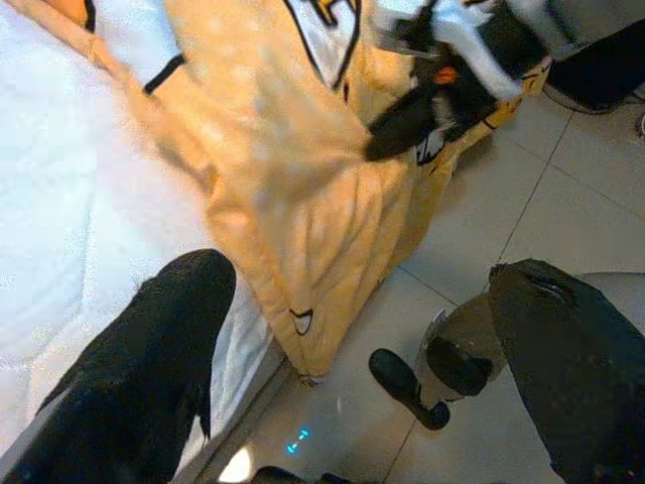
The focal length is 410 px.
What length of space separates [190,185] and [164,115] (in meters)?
0.045

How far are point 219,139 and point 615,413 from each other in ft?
0.703

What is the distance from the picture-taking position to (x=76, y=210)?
235mm

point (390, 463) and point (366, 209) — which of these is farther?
point (390, 463)

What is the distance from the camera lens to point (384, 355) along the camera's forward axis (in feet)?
2.580

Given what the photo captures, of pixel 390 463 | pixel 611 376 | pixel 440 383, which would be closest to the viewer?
pixel 611 376

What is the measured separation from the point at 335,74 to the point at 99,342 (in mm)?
294

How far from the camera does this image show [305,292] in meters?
0.299

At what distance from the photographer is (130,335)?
6.5 cm

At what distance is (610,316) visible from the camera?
0.231ft

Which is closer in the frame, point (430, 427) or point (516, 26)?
point (516, 26)

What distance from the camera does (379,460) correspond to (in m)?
0.744

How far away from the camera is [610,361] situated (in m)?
0.063

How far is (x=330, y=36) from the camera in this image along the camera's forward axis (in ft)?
1.040

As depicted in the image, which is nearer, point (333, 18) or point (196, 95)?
point (196, 95)

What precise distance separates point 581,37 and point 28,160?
1.051 feet

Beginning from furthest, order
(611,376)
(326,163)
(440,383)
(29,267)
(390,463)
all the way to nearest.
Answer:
(390,463)
(440,383)
(326,163)
(29,267)
(611,376)

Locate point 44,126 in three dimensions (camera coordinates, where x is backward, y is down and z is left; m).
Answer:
(-0.252, -0.075, 0.175)

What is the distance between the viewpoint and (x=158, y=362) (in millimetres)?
64

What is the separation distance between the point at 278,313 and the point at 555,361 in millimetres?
233

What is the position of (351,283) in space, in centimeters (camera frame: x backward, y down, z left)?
(-35.5, 3.3, -2.2)

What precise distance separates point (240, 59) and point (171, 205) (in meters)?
0.099

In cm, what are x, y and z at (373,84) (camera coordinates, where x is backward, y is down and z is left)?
(-33.1, -13.2, -3.8)
